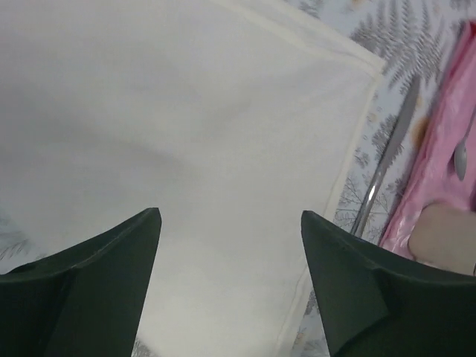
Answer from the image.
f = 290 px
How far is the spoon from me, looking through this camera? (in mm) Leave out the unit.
399
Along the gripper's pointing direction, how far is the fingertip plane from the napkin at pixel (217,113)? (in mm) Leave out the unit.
113
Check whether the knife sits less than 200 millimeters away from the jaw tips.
No.
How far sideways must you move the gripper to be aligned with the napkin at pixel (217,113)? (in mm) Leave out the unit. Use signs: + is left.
11
